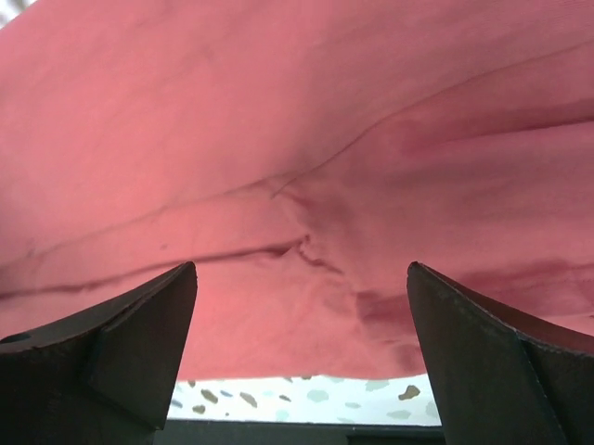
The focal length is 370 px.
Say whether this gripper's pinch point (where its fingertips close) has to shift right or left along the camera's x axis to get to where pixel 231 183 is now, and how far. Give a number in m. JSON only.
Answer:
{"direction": "left", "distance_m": 0.038}

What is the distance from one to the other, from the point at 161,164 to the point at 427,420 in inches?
9.72

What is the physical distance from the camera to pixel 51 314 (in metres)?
0.32

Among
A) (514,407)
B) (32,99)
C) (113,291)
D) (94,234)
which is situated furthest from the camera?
(113,291)

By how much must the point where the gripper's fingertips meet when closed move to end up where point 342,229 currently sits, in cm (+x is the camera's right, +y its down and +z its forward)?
(2.2, -1.7, 4.4)

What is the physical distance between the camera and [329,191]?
0.18m

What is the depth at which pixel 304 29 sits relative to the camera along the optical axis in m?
0.15

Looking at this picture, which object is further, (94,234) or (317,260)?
(94,234)

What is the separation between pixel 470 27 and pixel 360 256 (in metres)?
0.12

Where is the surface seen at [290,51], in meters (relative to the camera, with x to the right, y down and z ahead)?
(-0.006, -0.075, 0.154)

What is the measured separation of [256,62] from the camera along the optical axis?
160 mm

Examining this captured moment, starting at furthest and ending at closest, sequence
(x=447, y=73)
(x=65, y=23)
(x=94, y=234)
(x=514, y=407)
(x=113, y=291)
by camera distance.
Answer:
(x=113, y=291) → (x=94, y=234) → (x=65, y=23) → (x=447, y=73) → (x=514, y=407)

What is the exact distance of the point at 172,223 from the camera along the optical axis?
8.84 inches

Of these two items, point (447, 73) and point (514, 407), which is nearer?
point (514, 407)

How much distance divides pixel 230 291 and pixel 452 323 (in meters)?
0.17

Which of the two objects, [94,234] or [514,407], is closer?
[514,407]

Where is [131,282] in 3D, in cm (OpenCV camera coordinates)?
(-12.7, 4.0, 26.7)

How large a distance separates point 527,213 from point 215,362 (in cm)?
24.4

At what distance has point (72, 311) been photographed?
0.31 meters

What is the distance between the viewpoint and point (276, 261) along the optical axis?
0.22 metres

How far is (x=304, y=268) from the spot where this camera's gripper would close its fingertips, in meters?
0.07

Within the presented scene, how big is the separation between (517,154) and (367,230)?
76 mm

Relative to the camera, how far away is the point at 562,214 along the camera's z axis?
0.16m

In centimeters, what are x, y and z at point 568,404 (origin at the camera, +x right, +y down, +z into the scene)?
(4.4, 2.9, 6.0)

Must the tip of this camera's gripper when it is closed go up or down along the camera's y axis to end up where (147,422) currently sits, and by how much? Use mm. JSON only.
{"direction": "down", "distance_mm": 37}

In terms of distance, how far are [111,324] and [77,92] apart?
0.16 metres

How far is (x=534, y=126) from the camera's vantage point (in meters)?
0.14
